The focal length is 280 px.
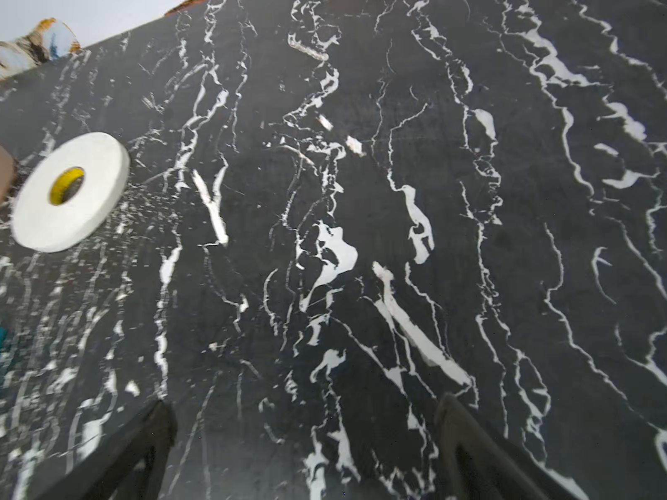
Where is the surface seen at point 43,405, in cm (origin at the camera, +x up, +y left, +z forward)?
(-10.3, 20.6, 17.8)

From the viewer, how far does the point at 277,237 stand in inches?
7.77

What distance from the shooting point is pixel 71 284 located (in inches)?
8.51

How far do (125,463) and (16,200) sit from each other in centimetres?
37.9

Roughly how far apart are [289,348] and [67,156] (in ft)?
1.015

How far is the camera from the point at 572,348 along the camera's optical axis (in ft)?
0.471

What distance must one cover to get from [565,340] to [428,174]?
0.366 ft

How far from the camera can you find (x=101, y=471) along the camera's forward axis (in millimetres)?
57

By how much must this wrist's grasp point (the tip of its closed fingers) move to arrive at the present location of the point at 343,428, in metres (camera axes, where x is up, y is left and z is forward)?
(-0.034, -0.013, 0.051)

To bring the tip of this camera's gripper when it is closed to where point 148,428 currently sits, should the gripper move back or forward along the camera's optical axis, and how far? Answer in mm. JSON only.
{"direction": "back", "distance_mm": 22}

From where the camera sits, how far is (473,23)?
0.801 feet

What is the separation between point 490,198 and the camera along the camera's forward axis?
0.593ft

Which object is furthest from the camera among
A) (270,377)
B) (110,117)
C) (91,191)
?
(110,117)

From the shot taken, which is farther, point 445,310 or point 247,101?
point 247,101

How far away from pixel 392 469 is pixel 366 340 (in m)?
0.056

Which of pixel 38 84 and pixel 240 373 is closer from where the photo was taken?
pixel 240 373

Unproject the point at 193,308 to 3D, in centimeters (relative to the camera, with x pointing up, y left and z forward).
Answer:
(-3.8, 9.8, 18.7)

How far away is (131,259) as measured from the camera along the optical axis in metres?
0.215

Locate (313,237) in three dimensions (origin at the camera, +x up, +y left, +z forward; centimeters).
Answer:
(0.8, 1.5, 19.2)

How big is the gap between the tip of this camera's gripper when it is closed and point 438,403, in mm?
79

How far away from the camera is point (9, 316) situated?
0.707 ft

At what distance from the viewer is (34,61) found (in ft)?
1.293

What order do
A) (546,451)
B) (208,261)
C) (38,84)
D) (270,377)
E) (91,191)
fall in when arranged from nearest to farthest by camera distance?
1. (546,451)
2. (270,377)
3. (208,261)
4. (91,191)
5. (38,84)

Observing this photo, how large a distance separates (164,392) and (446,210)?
208 mm

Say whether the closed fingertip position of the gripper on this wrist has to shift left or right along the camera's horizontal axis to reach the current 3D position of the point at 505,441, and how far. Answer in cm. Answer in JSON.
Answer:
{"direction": "right", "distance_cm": 5.4}

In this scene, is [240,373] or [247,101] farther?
[247,101]

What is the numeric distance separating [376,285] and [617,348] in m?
0.111
